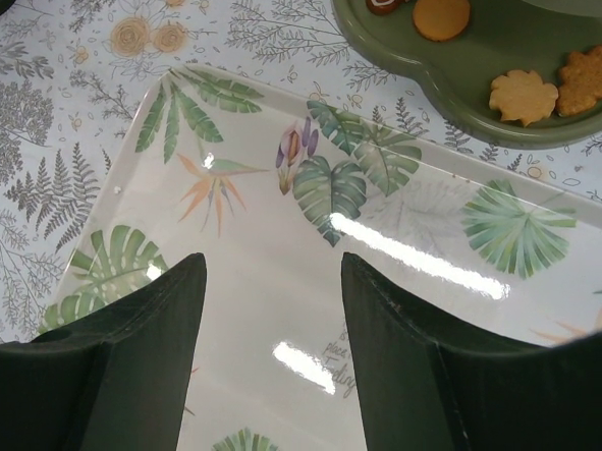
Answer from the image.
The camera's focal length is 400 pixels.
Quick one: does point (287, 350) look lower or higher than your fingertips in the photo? lower
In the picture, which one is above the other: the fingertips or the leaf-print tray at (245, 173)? the leaf-print tray at (245, 173)
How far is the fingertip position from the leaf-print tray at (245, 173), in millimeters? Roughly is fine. 183
